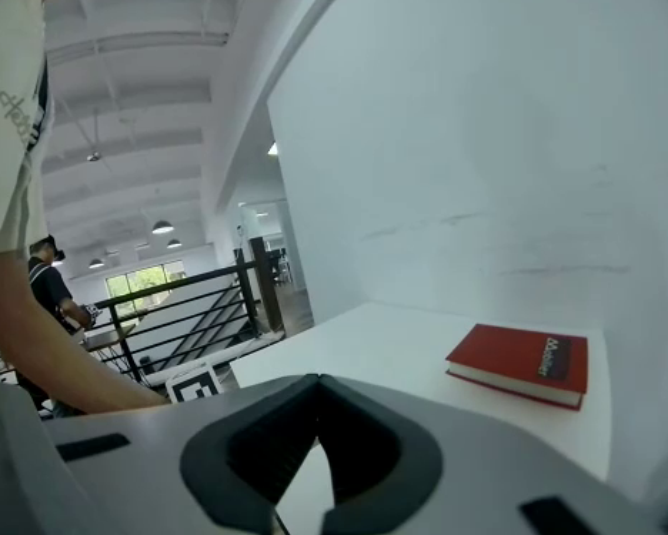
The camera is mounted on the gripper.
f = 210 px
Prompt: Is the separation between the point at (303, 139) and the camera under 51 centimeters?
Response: nope

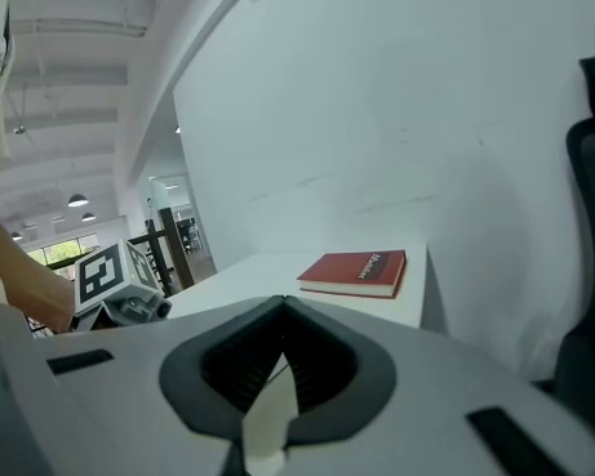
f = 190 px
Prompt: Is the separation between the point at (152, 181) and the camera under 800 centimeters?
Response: yep

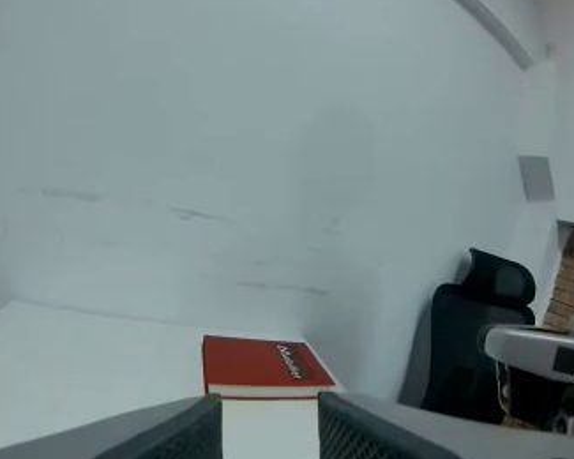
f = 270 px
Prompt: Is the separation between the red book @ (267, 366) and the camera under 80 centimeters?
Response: yep

